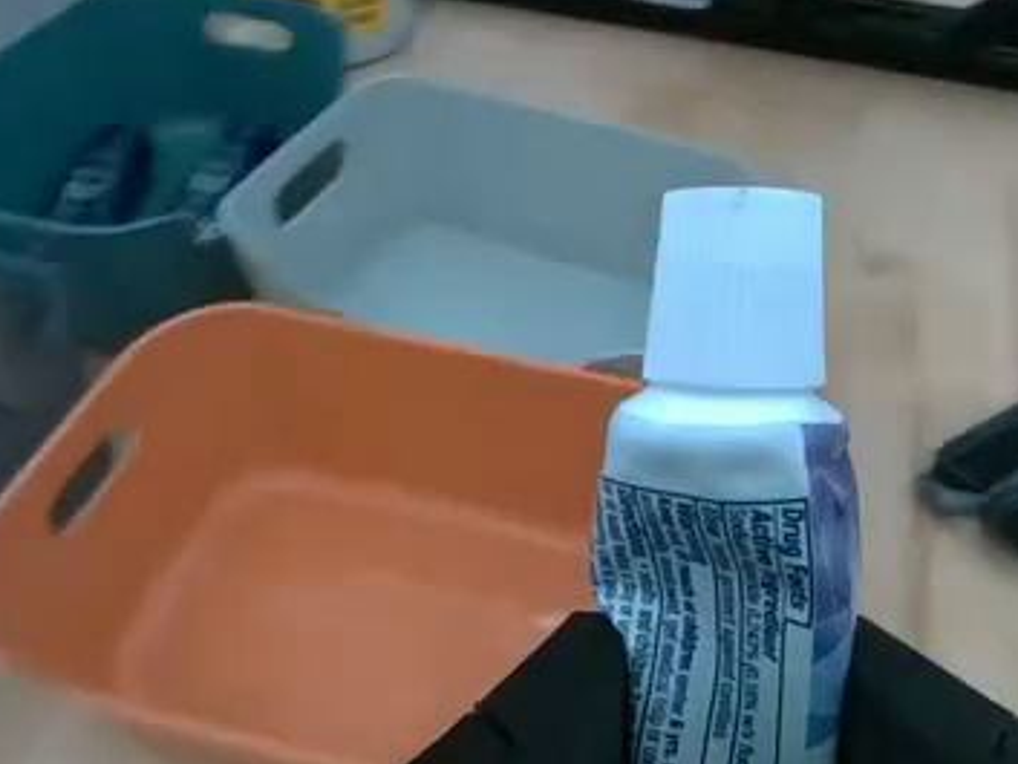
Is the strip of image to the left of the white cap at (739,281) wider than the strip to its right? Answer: Yes.
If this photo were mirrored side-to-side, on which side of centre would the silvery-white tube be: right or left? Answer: Left.
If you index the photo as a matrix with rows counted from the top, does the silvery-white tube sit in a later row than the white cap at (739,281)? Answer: Yes.
